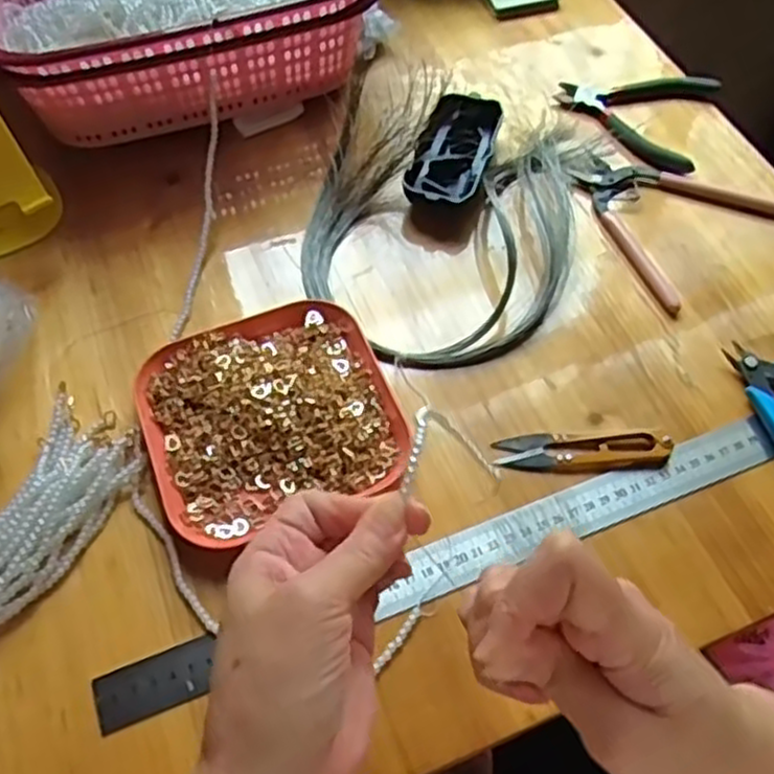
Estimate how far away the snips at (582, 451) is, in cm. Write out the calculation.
Edges: (492, 449), (673, 441)
Actual size across the view ≈ 10.6 cm
Apparent size = √((673 - 492)² + (449 - 441)²) = 181 px
Focal length ≈ 790 px
Depth = focal length · actual size / apparent size = 790 · 10.6 / 181 = 46.3 cm
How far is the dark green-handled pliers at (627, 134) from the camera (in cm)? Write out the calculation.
Edges: (559, 86), (722, 86)
Actual size across the view ≈ 12.7 cm
Apparent size = 722 - 559 = 163 px
Depth = focal length · actual size / apparent size = 790 · 12.7 / 163 = 61.6 cm
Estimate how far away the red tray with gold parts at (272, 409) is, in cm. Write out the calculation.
Edges: (151, 466), (385, 379)
Actual size across the view ≈ 14.9 cm
Apparent size = √((385 - 151)² + (466 - 379)²) = 250 px
Depth = focal length · actual size / apparent size = 790 · 14.9 / 250 = 47.1 cm
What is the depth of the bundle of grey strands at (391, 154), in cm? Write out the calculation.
Edges: (424, 65), (424, 369)
Actual size across the view ≈ 21.0 cm
Apparent size = 369 - 65 = 304 px
Depth = focal length · actual size / apparent size = 790 · 21.0 / 304 = 54.6 cm
